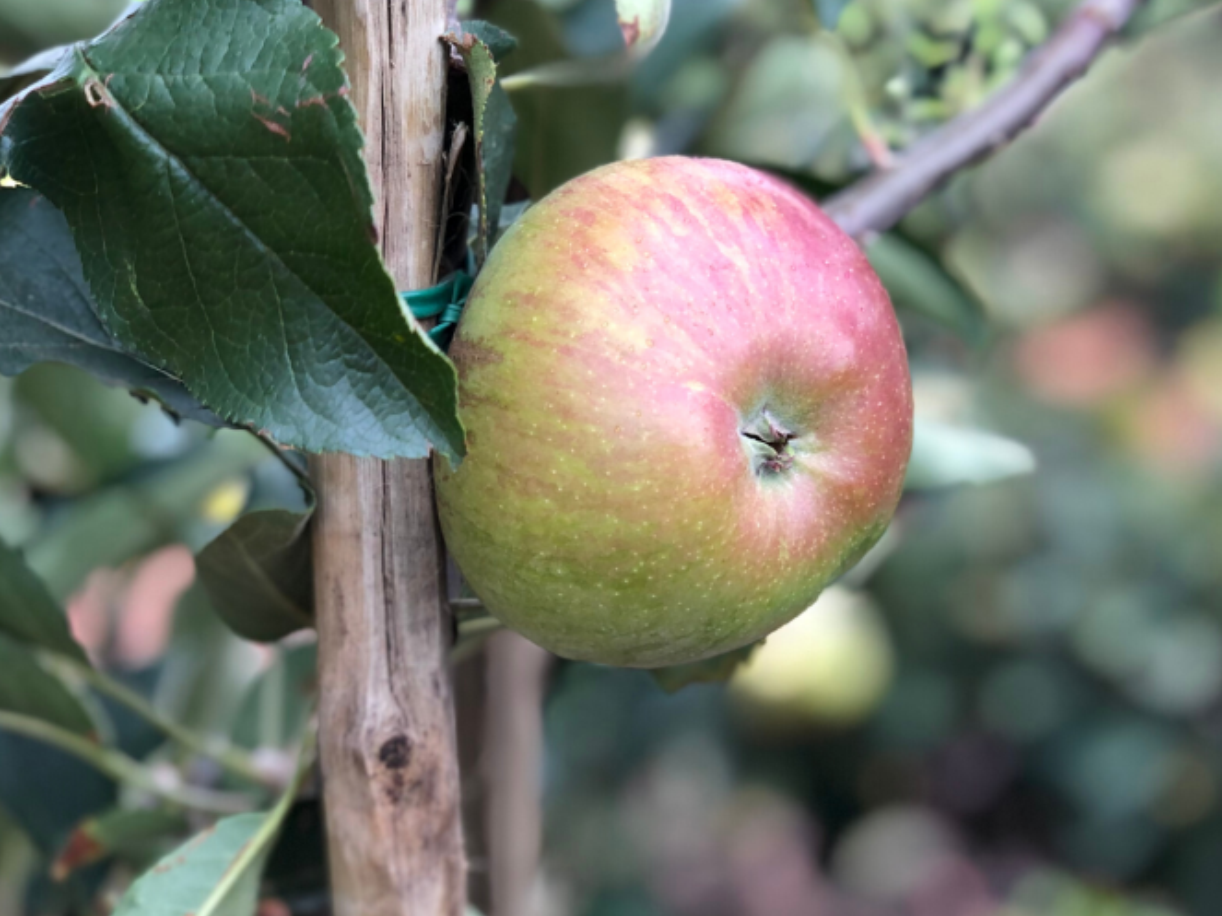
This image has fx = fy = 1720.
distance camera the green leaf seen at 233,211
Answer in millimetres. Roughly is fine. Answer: 228 mm.
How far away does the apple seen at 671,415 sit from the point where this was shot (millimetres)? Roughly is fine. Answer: 250 mm.
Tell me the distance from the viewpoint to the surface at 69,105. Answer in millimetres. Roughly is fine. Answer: 232 mm.
